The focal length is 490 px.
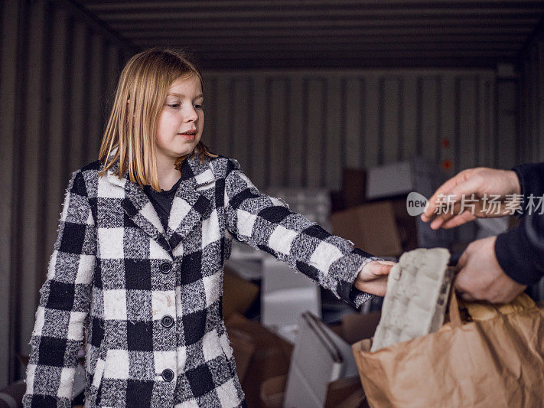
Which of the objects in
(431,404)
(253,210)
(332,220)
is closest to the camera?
(431,404)

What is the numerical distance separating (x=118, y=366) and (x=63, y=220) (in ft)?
1.39

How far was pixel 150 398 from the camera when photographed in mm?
1266

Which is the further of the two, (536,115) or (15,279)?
(536,115)

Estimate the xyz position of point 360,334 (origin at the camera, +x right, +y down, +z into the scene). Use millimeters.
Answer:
(498, 729, 2752)

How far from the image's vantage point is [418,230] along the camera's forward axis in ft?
11.7

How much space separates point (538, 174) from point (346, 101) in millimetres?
3466

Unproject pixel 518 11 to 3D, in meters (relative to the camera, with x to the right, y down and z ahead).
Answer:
(1.61, -1.26, 3.22)

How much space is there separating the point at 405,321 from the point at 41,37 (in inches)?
109

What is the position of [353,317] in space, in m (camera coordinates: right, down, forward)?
(0.47, 0.65, 2.82)

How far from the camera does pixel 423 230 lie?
3418 millimetres

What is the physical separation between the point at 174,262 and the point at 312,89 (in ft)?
11.8

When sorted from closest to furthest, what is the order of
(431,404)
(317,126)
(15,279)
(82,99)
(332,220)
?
(431,404)
(15,279)
(82,99)
(332,220)
(317,126)

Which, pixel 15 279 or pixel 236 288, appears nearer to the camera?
pixel 15 279

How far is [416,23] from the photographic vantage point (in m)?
3.43

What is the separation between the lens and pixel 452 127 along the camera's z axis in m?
4.54

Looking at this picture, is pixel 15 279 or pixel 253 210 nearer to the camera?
pixel 253 210

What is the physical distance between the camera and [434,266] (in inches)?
35.3

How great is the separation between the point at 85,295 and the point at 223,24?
2652 millimetres

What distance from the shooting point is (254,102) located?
4687 mm

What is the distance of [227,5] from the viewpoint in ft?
10.6

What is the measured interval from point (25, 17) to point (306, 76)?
2.56m

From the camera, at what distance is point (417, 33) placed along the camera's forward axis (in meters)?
3.63
